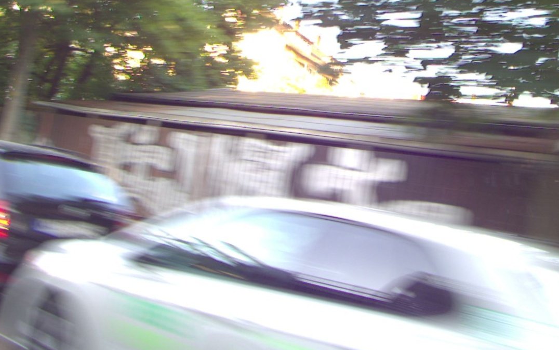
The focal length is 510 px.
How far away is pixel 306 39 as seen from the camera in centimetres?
425

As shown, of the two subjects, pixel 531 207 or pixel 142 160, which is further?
pixel 142 160

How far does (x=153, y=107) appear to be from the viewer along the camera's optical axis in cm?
1169

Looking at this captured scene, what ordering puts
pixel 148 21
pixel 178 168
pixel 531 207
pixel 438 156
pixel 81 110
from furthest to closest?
pixel 81 110 > pixel 148 21 > pixel 178 168 > pixel 438 156 > pixel 531 207

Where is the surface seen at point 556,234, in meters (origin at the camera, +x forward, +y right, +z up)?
(4.71, 2.67, -0.55)

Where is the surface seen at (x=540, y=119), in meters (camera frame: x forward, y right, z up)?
(6.59, 3.51, 0.72)

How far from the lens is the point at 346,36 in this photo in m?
3.81

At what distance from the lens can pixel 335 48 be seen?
397 centimetres

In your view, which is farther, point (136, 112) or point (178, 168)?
point (136, 112)

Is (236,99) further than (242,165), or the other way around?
(236,99)

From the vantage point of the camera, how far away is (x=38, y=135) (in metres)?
11.9

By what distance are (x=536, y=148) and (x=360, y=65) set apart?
8.44ft

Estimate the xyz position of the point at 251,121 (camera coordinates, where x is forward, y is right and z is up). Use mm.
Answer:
(8824, -463, 871)

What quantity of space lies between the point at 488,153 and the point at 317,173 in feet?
8.06

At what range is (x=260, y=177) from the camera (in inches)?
322

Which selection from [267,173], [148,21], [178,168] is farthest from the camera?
[148,21]

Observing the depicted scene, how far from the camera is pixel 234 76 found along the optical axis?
17748 millimetres

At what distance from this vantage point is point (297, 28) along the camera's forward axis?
4154mm

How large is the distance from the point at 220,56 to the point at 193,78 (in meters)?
4.00

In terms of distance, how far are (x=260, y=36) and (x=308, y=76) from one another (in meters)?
2.04

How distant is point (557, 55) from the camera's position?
12.8 feet

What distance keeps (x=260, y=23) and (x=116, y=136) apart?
24.2 feet

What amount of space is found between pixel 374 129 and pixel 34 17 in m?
6.91
